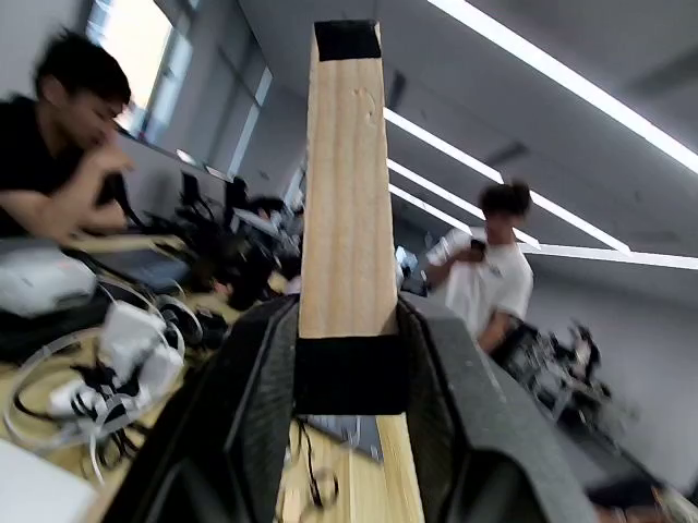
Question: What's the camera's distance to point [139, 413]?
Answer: It's roughly 45.4 centimetres from the lens.

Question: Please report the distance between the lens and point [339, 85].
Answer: The camera is 13.1 centimetres from point [339, 85].

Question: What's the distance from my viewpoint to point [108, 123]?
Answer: Point [108, 123] sits about 81.7 centimetres away.

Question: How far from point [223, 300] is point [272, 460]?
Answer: ~106.9 centimetres

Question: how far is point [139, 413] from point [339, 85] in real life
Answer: Around 50.1 centimetres, point to point.

